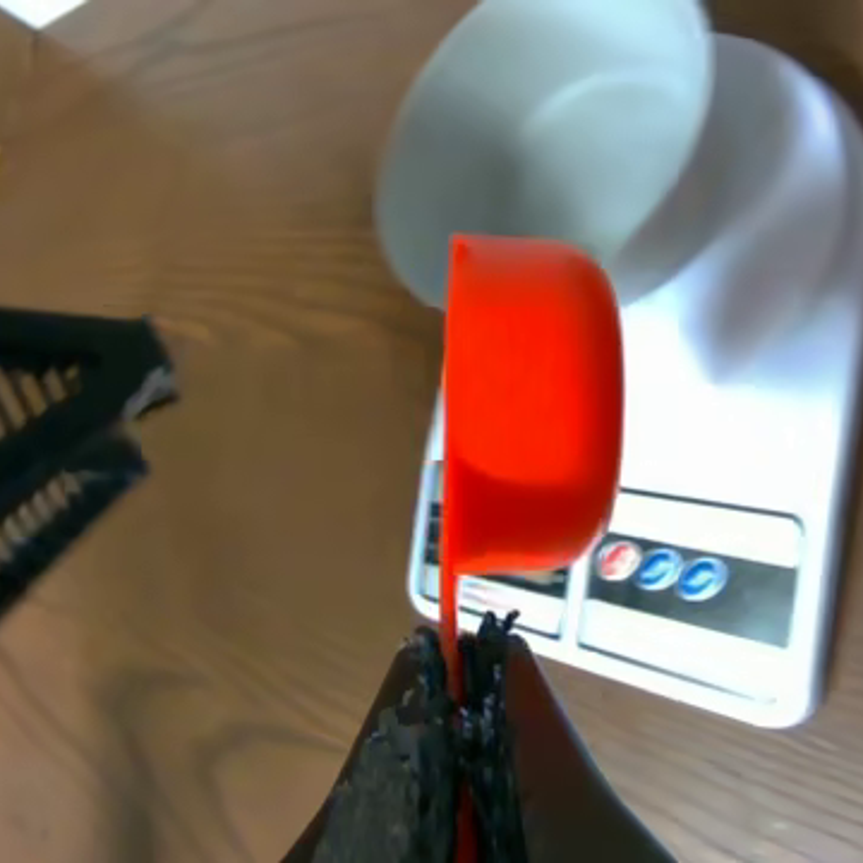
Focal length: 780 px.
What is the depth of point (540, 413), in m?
0.097
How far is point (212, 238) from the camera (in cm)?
50.5
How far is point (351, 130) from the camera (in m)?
0.437
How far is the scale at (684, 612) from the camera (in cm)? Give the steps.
True size ≈ 19.1 cm
Edge pixels: (626, 681), (830, 92)
Size in the image = √((830 − 626)² + (681 − 92)²) = 623 px
Depth = focal length × true size / size in the image = 780 × 19.1 / 623 = 23.9 cm
